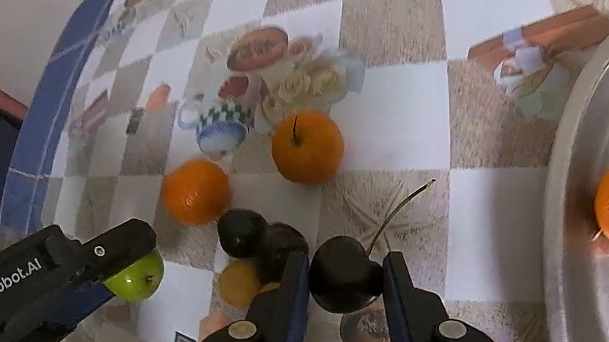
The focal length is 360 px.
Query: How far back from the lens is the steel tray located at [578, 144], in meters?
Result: 0.118
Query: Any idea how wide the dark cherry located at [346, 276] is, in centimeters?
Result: 2.5
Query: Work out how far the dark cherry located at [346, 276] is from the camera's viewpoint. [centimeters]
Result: 11.5
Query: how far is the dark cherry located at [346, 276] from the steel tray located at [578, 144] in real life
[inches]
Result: 4.0
